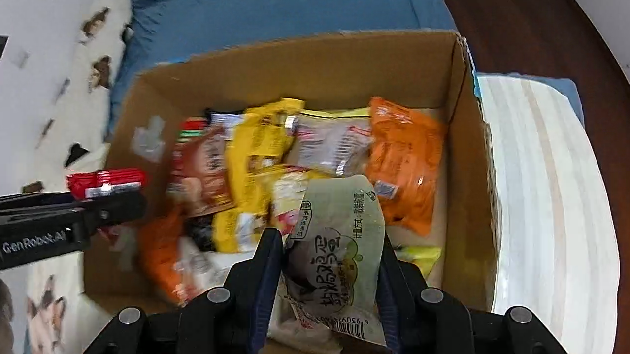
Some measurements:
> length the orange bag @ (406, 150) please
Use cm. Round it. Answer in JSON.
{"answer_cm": 10}
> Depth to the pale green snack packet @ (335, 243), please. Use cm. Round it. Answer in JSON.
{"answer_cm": 11}
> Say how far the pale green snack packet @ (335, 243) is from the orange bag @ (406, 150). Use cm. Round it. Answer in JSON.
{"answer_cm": 15}
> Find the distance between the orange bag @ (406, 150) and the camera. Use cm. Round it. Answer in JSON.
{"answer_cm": 24}
